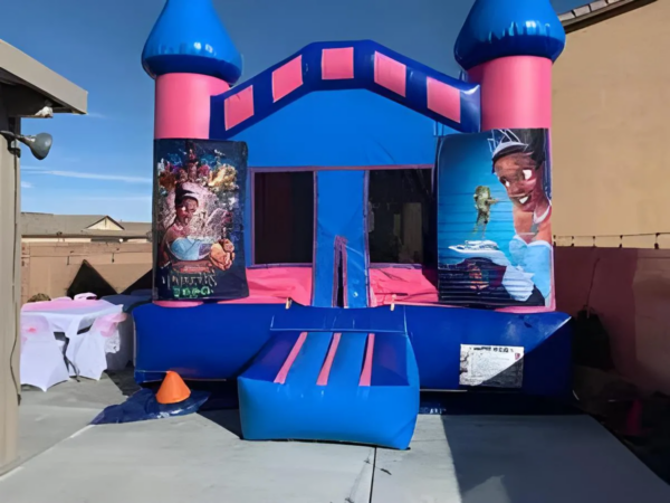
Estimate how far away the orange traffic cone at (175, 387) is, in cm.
457.0
